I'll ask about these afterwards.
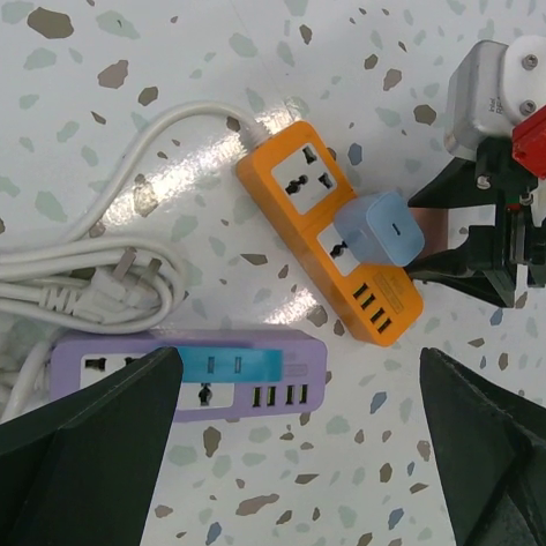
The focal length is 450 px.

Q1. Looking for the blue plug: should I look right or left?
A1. Right

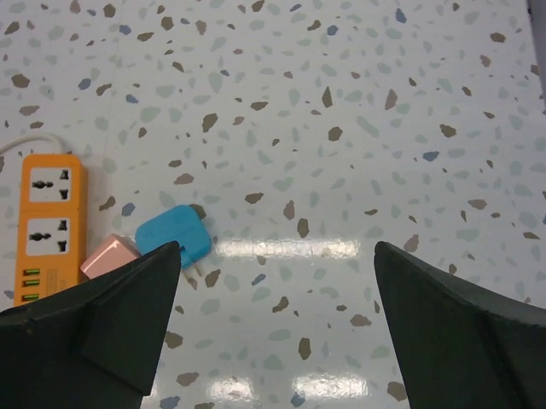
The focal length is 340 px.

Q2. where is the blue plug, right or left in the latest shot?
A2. Left

